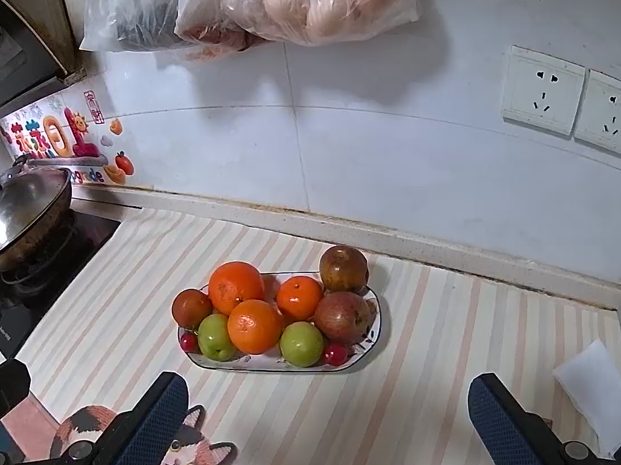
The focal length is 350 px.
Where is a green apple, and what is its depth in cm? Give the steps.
Position in the image: (302, 340)
Edges: (302, 321), (302, 366)
Size in the image = 366 - 321 = 45 px
True size: about 5.2 cm
Distance = focal length * true size / size in the image = 350 * 5.2 / 45 = 40.4 cm
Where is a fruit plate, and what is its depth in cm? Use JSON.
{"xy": [271, 361], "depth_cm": 42.8}
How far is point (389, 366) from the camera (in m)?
0.421
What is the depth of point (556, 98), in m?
0.279
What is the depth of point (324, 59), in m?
0.360
